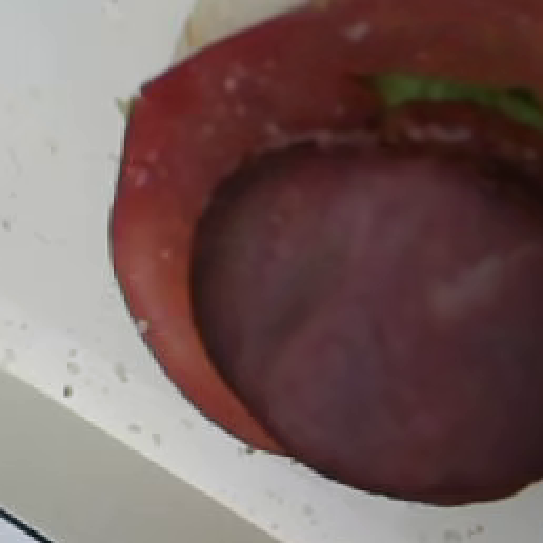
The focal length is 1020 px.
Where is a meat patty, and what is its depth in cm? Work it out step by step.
Pixel: (409, 316)
Endpoints: (407, 150), (407, 497)
Apparent size = 497 − 150 = 347 px
Physical size ≈ 4.9 cm
Depth = focal length × physical size ÷ apparent size = 1020 × 4.9 ÷ 347 = 14.4 cm
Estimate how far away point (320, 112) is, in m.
0.139
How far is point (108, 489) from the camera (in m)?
0.219
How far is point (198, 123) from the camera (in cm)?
14.8
